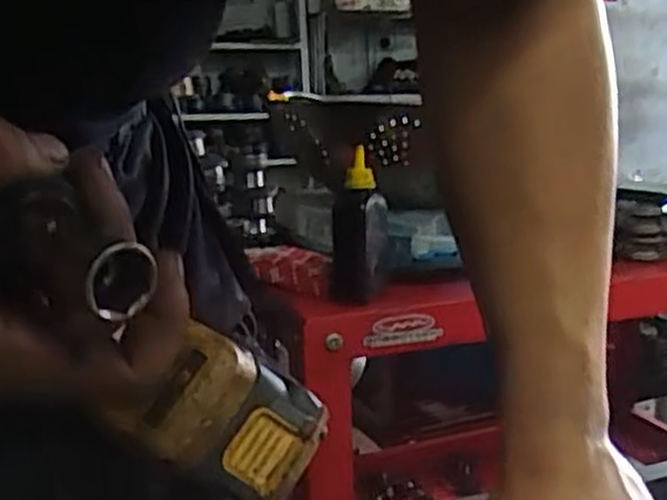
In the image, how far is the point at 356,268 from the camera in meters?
0.695

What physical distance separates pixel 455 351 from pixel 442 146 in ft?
2.953

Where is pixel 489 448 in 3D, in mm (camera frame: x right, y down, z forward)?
(211, 270, 1078)

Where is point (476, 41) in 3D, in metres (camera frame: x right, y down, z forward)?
(0.063, -0.092, 0.358)

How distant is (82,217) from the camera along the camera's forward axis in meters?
0.270

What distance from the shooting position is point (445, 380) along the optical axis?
1245mm

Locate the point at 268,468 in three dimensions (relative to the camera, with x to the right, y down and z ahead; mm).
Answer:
(-32, 109, 400)

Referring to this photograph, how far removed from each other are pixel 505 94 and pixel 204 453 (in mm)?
221

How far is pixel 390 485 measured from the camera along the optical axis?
108.0 centimetres

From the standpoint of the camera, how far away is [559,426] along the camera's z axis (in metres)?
0.368

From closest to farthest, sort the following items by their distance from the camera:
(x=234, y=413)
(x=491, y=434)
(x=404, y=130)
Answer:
(x=234, y=413) → (x=404, y=130) → (x=491, y=434)

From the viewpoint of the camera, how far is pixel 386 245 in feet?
2.476

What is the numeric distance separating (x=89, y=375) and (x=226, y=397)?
14.6 cm

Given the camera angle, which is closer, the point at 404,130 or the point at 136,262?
the point at 136,262

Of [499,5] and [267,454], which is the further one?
[267,454]

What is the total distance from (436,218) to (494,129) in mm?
420

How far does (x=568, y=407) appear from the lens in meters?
0.367

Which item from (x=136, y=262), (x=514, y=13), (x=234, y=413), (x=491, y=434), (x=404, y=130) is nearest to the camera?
(x=136, y=262)

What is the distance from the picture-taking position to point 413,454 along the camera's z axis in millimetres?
1094

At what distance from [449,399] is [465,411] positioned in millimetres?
31

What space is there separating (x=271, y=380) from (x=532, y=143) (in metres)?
0.174

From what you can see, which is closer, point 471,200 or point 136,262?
point 136,262

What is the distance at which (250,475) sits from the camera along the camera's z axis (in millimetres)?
397
